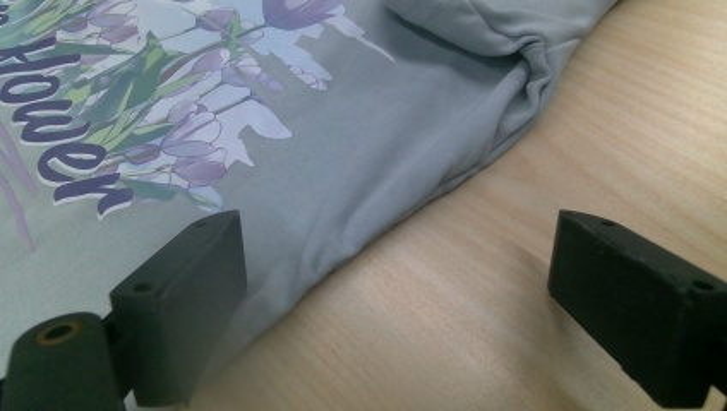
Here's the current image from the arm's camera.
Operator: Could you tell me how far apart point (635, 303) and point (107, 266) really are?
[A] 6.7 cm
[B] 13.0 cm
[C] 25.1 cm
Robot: [B]
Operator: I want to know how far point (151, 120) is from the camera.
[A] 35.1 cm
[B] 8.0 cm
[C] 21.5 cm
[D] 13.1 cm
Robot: [D]
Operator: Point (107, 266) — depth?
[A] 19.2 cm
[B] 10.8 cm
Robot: [B]
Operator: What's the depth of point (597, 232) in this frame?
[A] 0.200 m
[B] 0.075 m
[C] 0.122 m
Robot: [B]
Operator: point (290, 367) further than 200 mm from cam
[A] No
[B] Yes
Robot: [A]
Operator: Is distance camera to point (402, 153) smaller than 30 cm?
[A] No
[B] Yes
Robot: [B]
